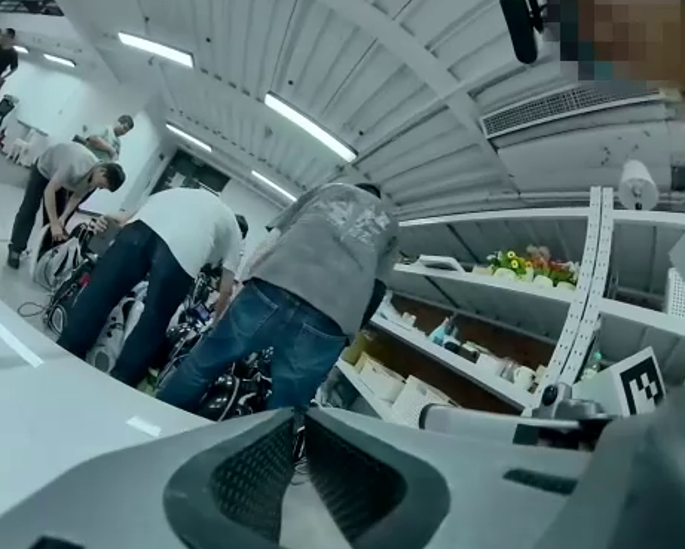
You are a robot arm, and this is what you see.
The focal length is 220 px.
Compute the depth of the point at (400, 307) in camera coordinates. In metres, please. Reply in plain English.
The camera is separated from the point at (400, 307) by 2.33 meters.
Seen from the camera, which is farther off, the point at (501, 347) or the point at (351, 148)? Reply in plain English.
Comparing the point at (501, 347) with the point at (351, 148), the object at greater depth is the point at (351, 148).
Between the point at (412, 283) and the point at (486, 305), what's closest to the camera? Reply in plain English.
Of the two, the point at (412, 283) and the point at (486, 305), the one nearest the camera is the point at (486, 305).
